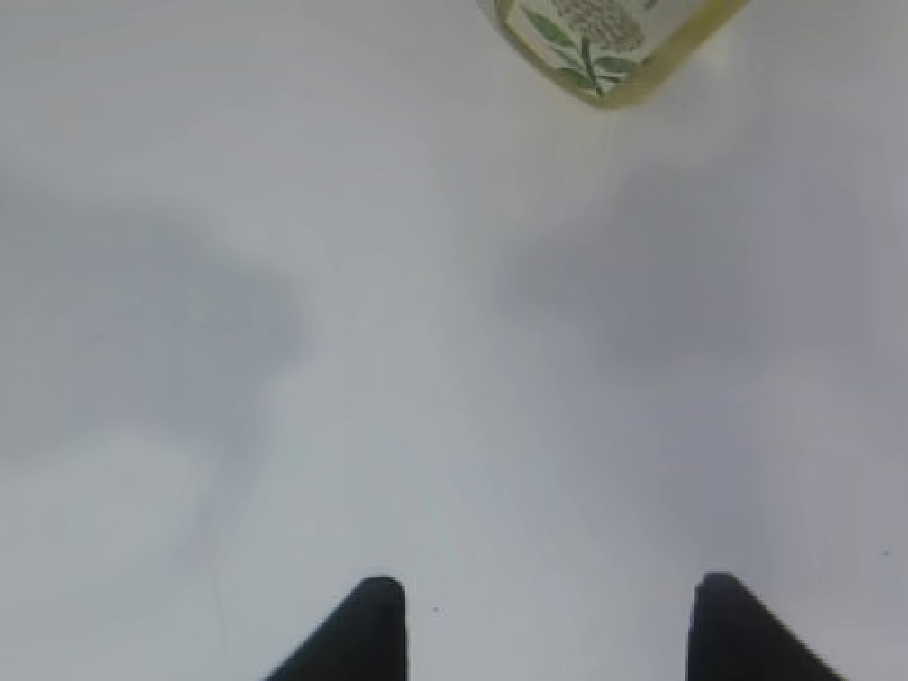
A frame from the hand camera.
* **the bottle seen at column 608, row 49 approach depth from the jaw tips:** 13.9 centimetres
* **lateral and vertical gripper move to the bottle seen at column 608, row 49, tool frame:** 1.5 centimetres to the right, 7.5 centimetres up
